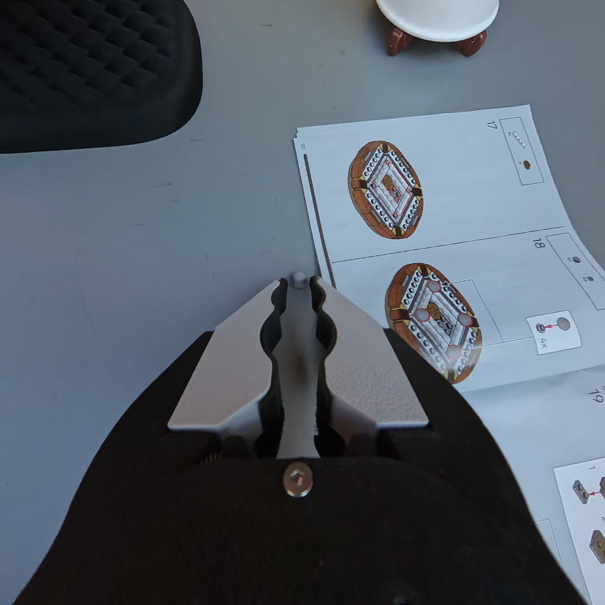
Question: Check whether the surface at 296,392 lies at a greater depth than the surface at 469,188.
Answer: Nope

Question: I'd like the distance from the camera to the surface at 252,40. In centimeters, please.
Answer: About 19.2 cm.

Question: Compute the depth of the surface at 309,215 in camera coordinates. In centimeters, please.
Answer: The depth is 16.9 cm.

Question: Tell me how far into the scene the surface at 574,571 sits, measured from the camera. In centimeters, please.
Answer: 13.7 cm.

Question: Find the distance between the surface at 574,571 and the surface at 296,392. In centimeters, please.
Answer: 17.6 cm

